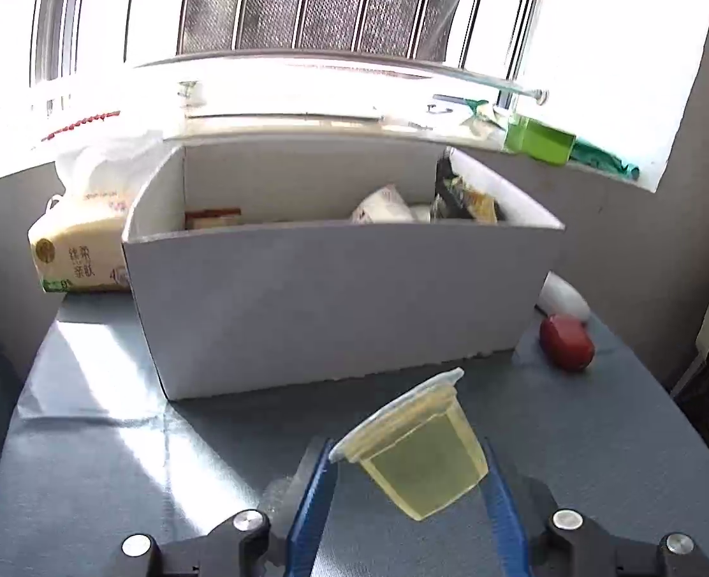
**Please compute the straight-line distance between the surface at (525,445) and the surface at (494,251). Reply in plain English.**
Roughly 13.3 centimeters.

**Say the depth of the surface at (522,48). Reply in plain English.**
84.3 centimeters.

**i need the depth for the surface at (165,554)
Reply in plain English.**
Roughly 6.7 centimeters from the viewpoint.

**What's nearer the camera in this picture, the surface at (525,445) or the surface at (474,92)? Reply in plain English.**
Should be the surface at (525,445).

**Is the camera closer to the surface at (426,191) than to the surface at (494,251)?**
no

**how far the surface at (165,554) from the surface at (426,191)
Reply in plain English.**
Around 41.8 centimeters, point to point.

